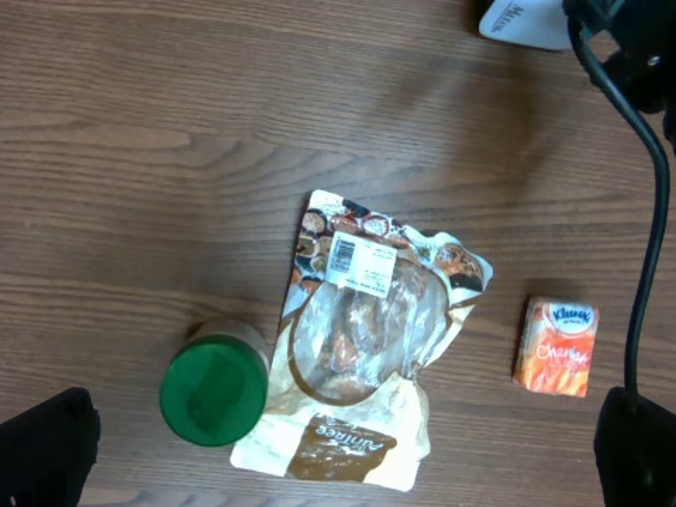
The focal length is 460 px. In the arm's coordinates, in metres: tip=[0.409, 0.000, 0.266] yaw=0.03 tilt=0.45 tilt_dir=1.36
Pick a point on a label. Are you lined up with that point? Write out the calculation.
Label: at (364, 259)
Spot straight below the gripper: (281, 290)
Gap right in the image ≈ 0.059 m
Gap up in the image ≈ 0.026 m
Image right, in the arm's axes = (cos(yaw), sin(yaw)) = (cos(0.03), sin(0.03)) = (1.000, 0.030)
Image up, in the arm's axes = (-sin(yaw), cos(yaw)) = (-0.030, 1.000)
Move = gap right * image right + gap up * image up = 0.059 * (1.000, 0.030) + 0.026 * (-0.030, 1.000) = (0.058, 0.028) m
New position = tip + move = (0.409, 0.000) + (0.058, 0.028) = (0.467, 0.028) m
Distance to move = sqrt(0.058^2 + 0.028^2) = 0.064 m
Lined up (within 0.02 m)? 0.064 >= 0.02, so no
